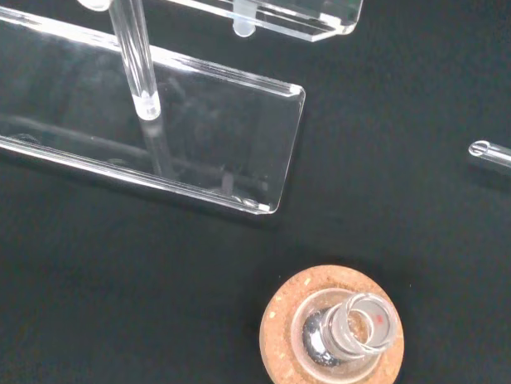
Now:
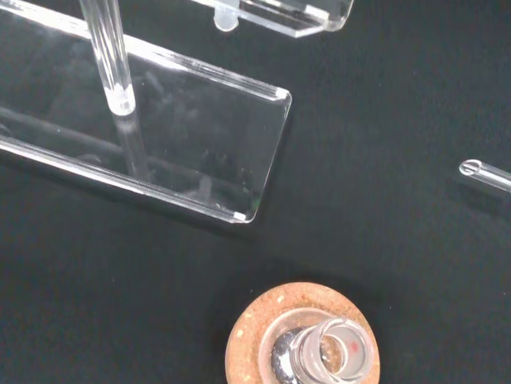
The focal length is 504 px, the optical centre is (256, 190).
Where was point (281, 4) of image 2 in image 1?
[296, 13]
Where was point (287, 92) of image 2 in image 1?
[301, 88]
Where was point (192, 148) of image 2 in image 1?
[215, 147]
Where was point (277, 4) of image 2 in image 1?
[293, 14]
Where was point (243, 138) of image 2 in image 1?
[261, 134]
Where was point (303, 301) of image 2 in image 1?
[328, 282]
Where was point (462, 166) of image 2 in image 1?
[471, 147]
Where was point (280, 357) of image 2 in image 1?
[311, 334]
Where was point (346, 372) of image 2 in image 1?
[374, 341]
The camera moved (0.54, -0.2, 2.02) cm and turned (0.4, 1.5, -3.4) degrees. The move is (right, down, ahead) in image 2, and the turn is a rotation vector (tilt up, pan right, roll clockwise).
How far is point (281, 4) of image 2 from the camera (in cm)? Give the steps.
Same point in image 1: (296, 13)
Lens distortion: small
Corrected for the turn = (296, 13) rotated by (-0.4, -1.5, 3.4) degrees = (293, 20)
Parallax in y = 20 − 4 = 16 px
Pixels from centre = 20 − 190 = -170 px
Depth = (focal length × move down − pixels from centre × move ahead) / parallax = (504 × (-0.2) − (-170) × 2.02) / 16 = (-100.8 − (-343.4)) / 16 = 242.6 / 16 = 15.2 cm
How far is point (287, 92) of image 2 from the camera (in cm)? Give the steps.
Same point in image 1: (301, 88)
Lens distortion: small
Corrected for the turn = (301, 88) rotated by (-0.4, -1.5, 3.4) degrees = (294, 94)
Parallax in x = 294 − 287 = 7 px, too small to triangulate
Depth ≈ 33.6 cm
